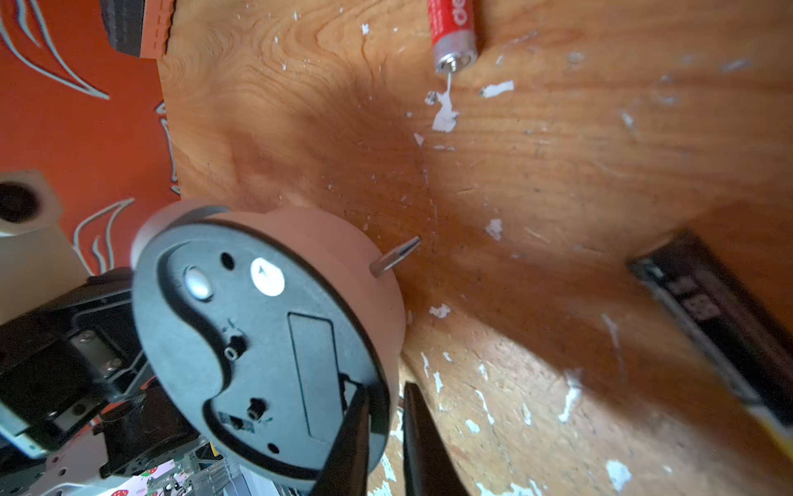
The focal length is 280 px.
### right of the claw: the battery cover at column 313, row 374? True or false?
false

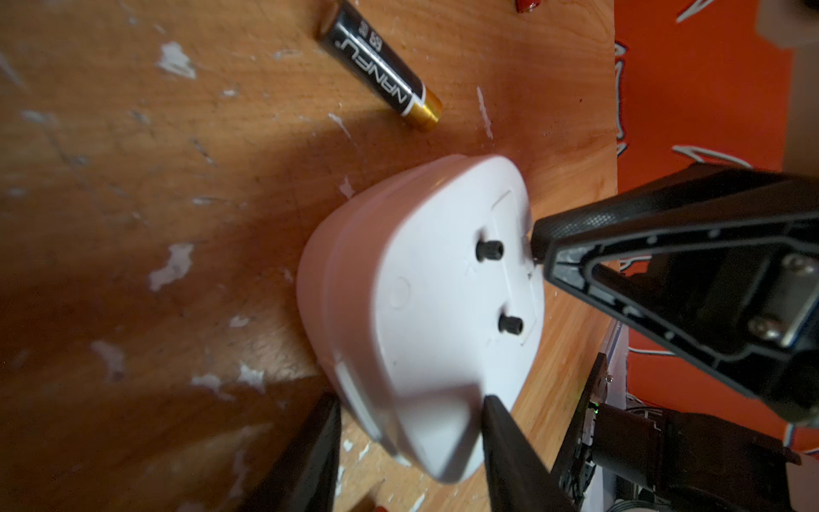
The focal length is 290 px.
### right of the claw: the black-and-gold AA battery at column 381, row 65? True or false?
false

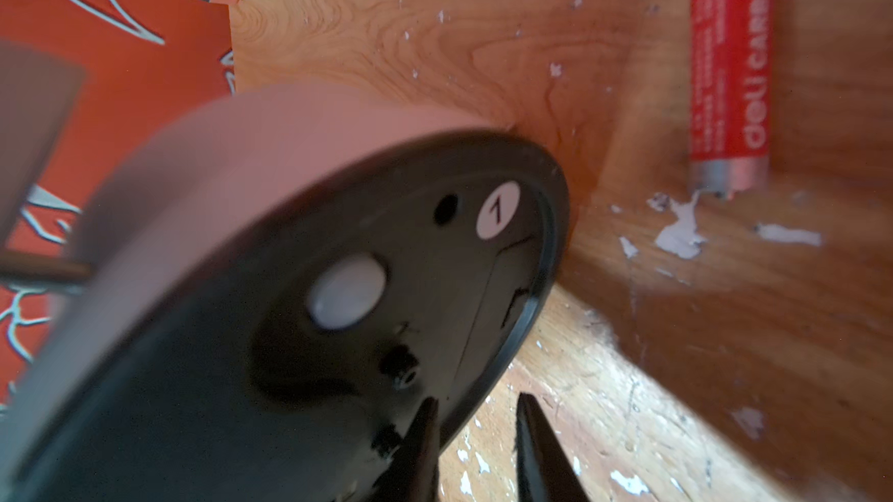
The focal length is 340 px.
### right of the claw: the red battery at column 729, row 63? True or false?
true

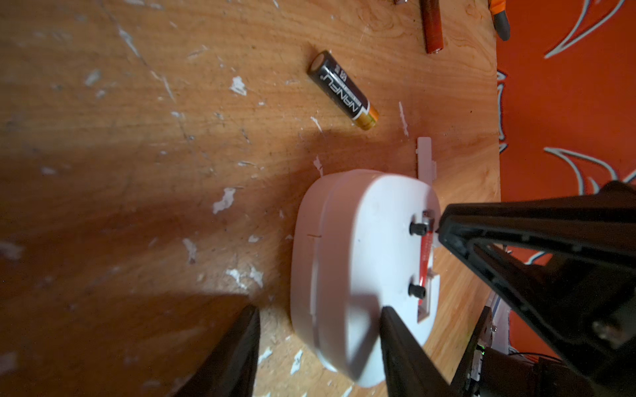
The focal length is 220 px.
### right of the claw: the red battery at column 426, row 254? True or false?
true

